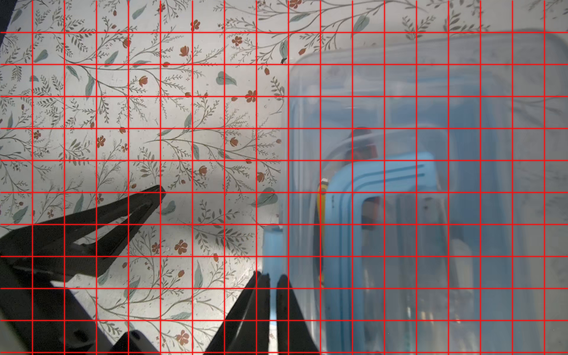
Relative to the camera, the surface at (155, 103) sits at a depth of 0.29 m.
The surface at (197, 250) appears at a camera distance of 0.25 m.
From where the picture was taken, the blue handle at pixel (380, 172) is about 0.10 m away.
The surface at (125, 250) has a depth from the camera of 0.26 m.
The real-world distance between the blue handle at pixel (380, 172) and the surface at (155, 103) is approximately 0.30 m.
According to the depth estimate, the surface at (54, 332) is 0.09 m from the camera.
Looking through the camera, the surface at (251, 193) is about 0.24 m away.
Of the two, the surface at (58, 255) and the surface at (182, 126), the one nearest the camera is the surface at (58, 255).
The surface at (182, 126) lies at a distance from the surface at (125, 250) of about 0.17 m.
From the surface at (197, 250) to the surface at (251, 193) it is 0.09 m.
